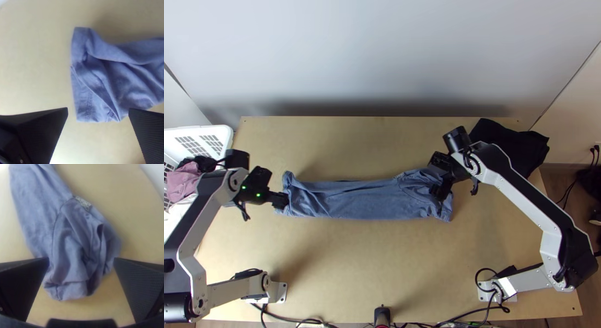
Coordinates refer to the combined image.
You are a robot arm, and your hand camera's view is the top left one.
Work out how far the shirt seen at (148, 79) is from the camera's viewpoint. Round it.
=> 0.16m
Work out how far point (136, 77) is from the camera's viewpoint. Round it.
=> 0.16m
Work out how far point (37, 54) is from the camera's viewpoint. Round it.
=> 0.20m
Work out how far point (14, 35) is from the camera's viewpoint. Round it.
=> 0.20m
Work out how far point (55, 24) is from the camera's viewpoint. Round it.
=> 0.20m
